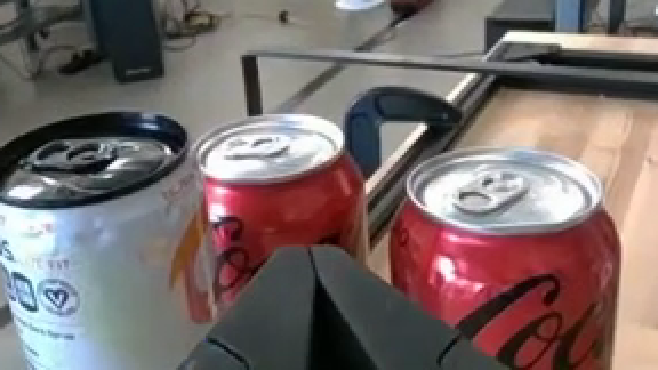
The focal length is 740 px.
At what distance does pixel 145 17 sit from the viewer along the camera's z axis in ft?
11.310

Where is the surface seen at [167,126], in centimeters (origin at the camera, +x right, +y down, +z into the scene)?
(-4.4, -1.6, 19.6)

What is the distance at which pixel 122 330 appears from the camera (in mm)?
179

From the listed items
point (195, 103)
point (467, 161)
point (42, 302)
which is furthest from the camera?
point (195, 103)

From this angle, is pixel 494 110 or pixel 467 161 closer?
pixel 467 161

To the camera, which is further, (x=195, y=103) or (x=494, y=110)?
(x=195, y=103)

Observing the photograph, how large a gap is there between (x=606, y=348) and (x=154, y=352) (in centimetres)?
12.7

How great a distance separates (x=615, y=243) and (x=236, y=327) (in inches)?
6.40

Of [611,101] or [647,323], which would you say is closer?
[647,323]

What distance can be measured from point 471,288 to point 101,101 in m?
3.334

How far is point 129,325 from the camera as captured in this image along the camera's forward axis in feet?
0.588

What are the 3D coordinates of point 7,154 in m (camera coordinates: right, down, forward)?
(-0.086, -0.008, 0.189)

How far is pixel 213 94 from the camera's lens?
3243mm

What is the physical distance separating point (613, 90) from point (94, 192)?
0.634 meters

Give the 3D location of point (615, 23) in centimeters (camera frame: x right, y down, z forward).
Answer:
(99.1, -56.6, 268.3)

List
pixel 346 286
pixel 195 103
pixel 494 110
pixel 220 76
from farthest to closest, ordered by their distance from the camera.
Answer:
1. pixel 220 76
2. pixel 195 103
3. pixel 494 110
4. pixel 346 286

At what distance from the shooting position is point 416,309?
8.5 cm

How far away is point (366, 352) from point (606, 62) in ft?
2.421

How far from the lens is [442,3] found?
415.8cm

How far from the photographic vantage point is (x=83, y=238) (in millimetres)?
166

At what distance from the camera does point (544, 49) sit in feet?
2.564

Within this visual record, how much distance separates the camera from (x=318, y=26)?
3968mm

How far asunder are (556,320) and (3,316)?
1.970 metres
